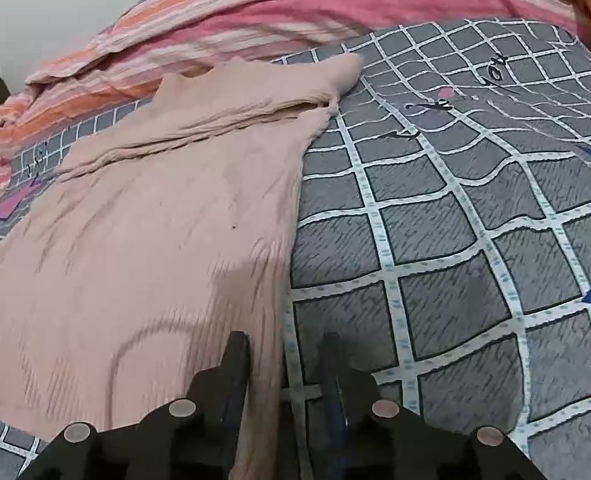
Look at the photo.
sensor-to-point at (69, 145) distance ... 51.2 cm
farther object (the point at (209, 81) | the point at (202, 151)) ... the point at (209, 81)
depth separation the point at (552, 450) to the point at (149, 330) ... 6.6 cm
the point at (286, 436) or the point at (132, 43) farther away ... the point at (132, 43)
